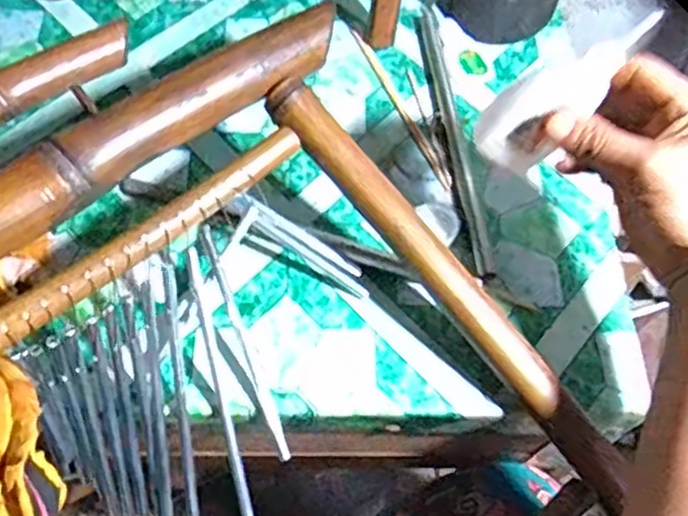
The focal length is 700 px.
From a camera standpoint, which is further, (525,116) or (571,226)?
(571,226)

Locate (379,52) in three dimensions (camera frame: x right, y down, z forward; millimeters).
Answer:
(28, -160, 544)

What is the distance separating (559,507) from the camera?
1.256 feet

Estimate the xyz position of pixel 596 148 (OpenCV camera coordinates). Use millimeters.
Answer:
(124, -54, 344)

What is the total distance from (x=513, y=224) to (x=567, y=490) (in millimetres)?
173

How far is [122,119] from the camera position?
36.8 cm

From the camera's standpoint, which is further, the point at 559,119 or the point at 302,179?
the point at 302,179

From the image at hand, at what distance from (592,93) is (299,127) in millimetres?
156

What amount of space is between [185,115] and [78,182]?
0.070 m

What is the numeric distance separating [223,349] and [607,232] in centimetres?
27.0

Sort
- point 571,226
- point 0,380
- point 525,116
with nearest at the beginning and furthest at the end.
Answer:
1. point 0,380
2. point 525,116
3. point 571,226

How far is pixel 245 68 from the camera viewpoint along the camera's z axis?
0.395 meters

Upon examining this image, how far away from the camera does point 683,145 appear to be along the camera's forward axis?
0.332 meters

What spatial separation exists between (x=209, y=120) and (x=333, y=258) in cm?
11.7

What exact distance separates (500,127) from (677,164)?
89 millimetres

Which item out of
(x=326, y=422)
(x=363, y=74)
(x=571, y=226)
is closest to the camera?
(x=326, y=422)

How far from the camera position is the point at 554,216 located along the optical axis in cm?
48.0

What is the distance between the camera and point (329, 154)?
0.395m

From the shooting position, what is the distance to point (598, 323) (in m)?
0.441

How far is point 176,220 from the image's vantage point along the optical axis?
372 millimetres

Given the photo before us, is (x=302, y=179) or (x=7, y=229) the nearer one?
(x=7, y=229)

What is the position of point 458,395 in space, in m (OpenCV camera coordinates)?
(0.067, 0.081, 0.413)

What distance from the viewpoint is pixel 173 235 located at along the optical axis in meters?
0.371
